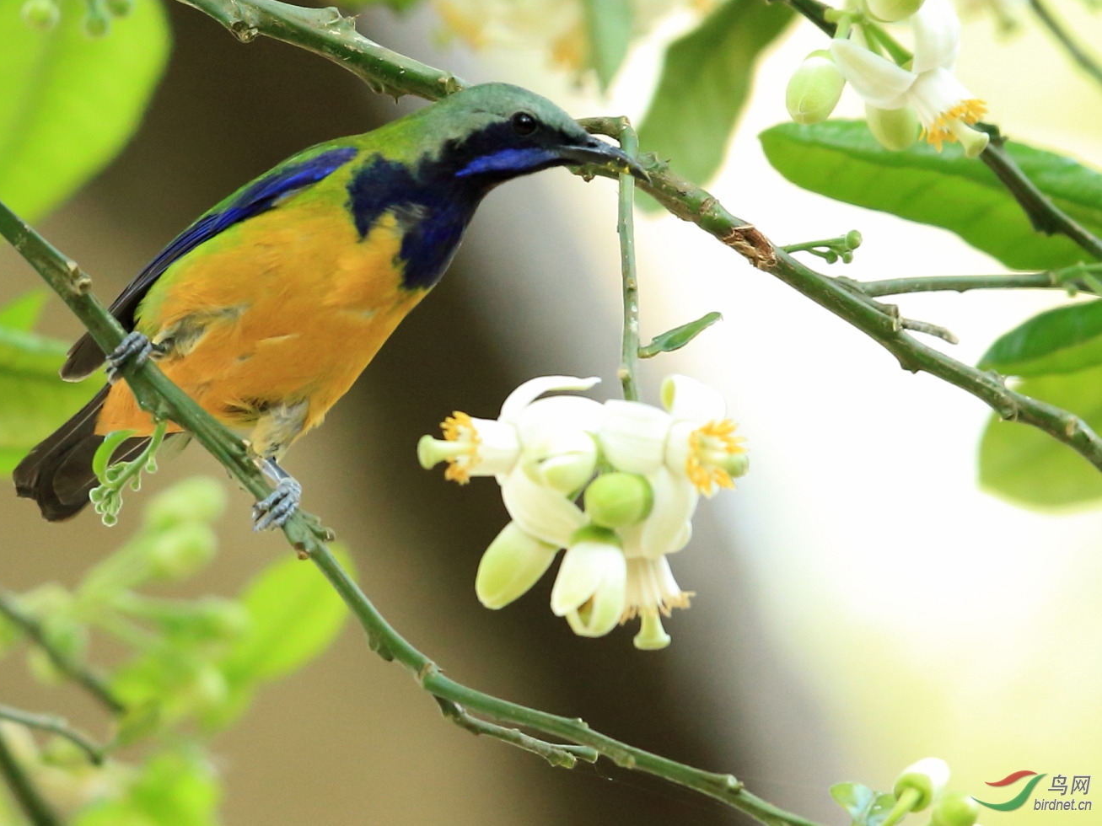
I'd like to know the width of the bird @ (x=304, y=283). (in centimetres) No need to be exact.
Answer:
Probably around 6 cm.
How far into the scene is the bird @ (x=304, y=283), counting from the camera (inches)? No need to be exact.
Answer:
Looks like 24 in.
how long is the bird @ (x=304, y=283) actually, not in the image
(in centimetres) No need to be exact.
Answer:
Around 19 cm long.
